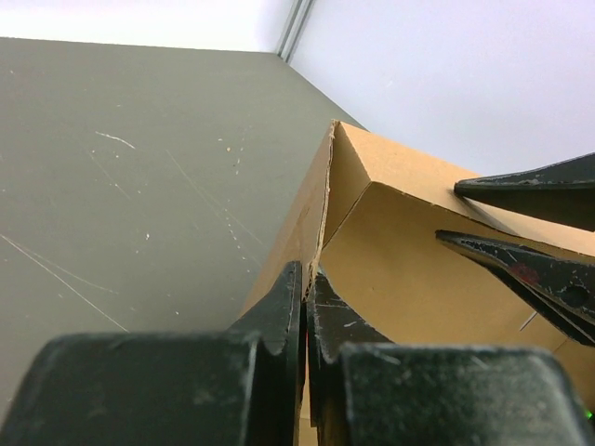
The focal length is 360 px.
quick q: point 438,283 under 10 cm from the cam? no
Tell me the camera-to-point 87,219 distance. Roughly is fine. The camera is 30 cm from point 87,219.
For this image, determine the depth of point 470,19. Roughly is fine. Close to 57 cm.
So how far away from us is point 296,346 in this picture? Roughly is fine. 7 cm from the camera.
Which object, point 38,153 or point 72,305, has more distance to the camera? I'd go with point 38,153.
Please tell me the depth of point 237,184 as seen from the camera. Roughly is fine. It's about 41 cm away.
